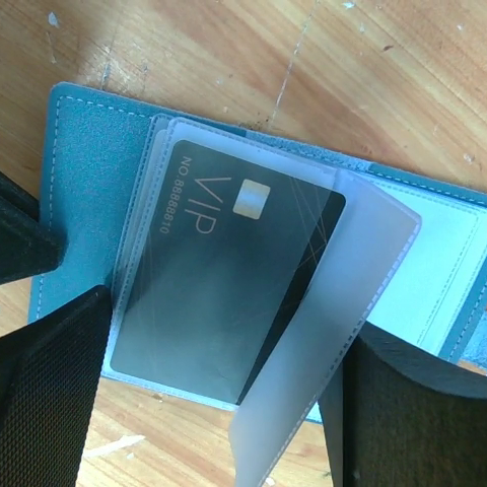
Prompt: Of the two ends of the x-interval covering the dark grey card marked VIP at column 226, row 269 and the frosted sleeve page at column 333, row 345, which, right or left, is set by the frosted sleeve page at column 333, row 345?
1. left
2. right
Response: 2.

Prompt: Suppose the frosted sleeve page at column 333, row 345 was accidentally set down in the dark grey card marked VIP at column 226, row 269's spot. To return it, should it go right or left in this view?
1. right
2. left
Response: 1.

